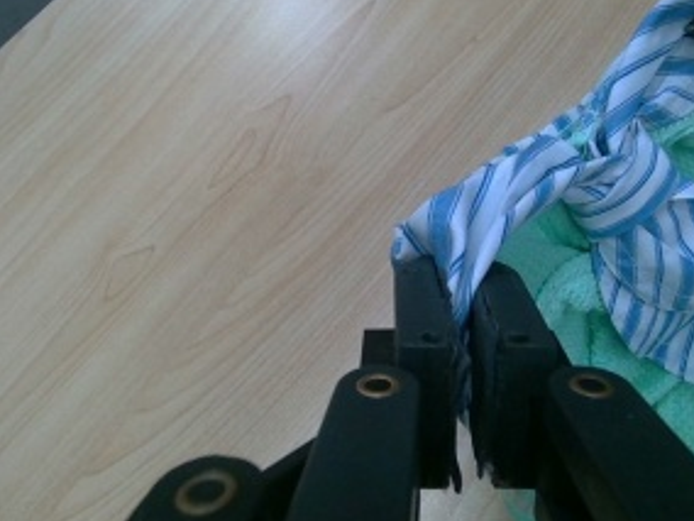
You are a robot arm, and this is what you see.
Q: Relative to the surface at (x=50, y=461), how far back does the surface at (x=120, y=194) sit?
1: 0.047 m
2: 0.083 m
A: 1
Q: in the picture how much farther away the surface at (x=274, y=94) is than the surface at (x=375, y=243)
1: 0.099 m
2: 0.047 m
A: 2
Q: Check which of the surface at (x=135, y=267) and the surface at (x=690, y=128) is farther from the camera.
1: the surface at (x=135, y=267)
2: the surface at (x=690, y=128)
A: 1
Q: distance camera the surface at (x=221, y=231)
1: 0.158 m
2: 0.101 m
3: 0.248 m
A: 3
Q: Please determine how far apart the surface at (x=50, y=461) and the surface at (x=375, y=243) are.
1: 0.159 m
2: 0.099 m
A: 1
